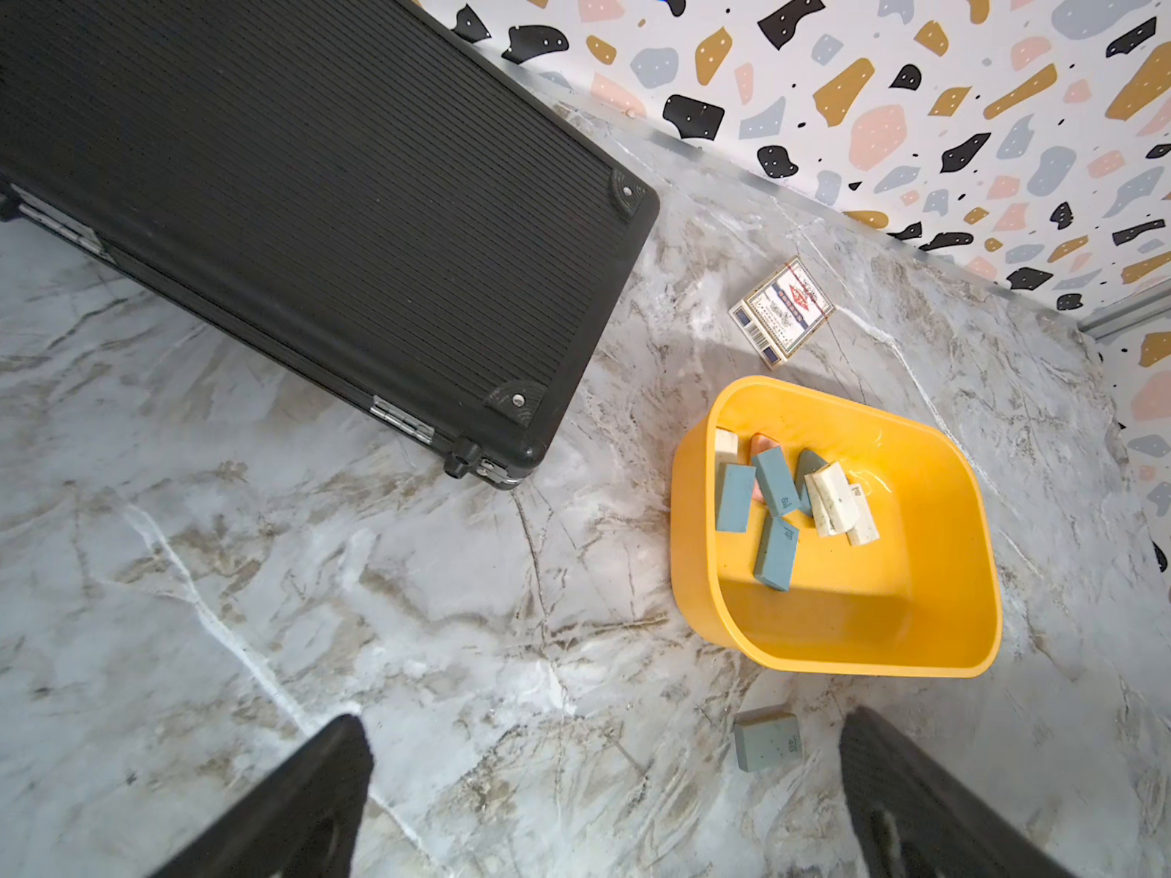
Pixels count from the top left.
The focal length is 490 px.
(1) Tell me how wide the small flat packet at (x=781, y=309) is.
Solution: 5.7 centimeters
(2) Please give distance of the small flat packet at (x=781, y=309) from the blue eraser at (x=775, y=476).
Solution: 14.0 centimeters
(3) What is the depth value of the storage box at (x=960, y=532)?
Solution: 37.2 centimeters
